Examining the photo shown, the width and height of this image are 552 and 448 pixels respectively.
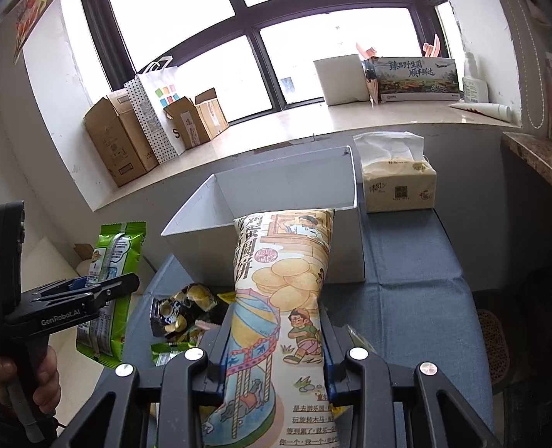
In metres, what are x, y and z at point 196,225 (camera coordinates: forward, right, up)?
(0.422, -0.148, -0.002)

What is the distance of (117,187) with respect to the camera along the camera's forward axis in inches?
36.28

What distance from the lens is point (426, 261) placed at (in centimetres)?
28.9

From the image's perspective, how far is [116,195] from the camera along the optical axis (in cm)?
78.6

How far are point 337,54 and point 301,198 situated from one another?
2.540 feet

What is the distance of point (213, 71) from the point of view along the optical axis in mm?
925

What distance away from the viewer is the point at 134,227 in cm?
21.6

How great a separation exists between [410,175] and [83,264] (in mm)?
1495

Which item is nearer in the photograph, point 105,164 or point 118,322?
point 118,322

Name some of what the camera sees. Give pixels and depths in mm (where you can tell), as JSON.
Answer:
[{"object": "white box", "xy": [348, 167]}, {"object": "dotted paper bag", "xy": [151, 113], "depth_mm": 764}, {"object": "tall cream chip bag", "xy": [278, 313], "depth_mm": 94}, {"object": "tissue pack", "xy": [398, 182], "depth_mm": 362}]

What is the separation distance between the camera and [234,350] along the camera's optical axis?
82mm

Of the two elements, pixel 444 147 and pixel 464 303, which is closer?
pixel 464 303

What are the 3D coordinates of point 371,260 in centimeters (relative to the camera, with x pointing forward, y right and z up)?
(32.6, 14.1, -5.2)

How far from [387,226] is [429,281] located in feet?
0.44

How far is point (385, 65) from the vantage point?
56.2 centimetres

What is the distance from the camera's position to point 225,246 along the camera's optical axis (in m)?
0.32

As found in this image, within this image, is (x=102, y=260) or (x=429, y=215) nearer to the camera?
(x=102, y=260)

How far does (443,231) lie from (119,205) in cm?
94.0
